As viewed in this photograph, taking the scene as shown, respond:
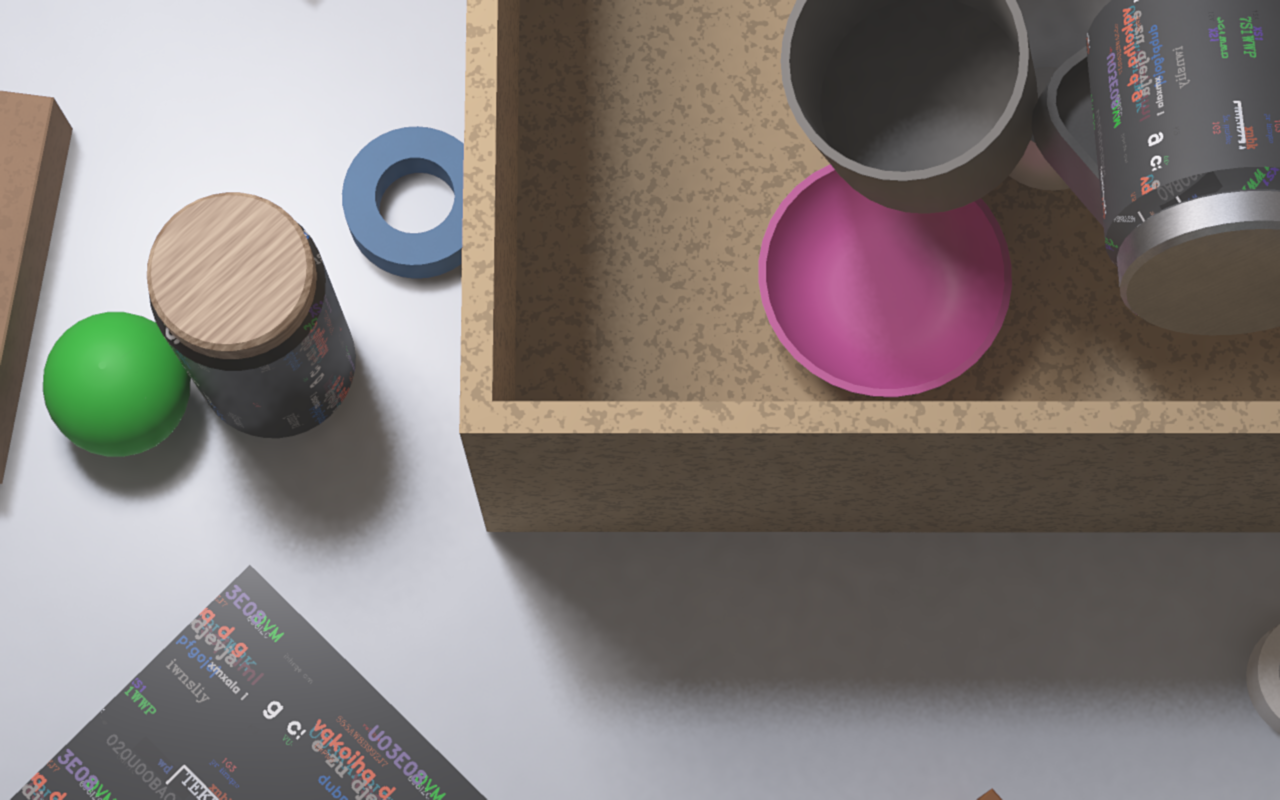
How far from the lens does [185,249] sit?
0.903 meters

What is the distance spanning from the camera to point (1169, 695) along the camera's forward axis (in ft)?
3.271

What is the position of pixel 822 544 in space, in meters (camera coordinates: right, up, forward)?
(0.072, -0.057, 1.011)

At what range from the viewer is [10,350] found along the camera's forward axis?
1.001 meters

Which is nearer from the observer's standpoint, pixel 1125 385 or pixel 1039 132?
pixel 1039 132

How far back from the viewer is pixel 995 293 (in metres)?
1.013

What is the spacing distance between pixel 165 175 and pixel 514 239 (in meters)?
0.150

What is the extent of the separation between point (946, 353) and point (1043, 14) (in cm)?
14.0

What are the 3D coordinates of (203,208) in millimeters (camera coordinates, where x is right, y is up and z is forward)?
(-155, 68, 906)

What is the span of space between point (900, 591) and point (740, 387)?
10.3 cm

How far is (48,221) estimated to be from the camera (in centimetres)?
103.2

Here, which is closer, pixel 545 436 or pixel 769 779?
pixel 545 436

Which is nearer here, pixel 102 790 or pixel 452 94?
pixel 102 790

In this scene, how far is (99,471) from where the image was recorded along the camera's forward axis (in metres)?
1.017

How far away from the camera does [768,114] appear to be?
105.2 centimetres

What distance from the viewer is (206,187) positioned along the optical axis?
1.046 m

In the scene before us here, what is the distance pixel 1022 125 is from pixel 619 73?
0.203 m
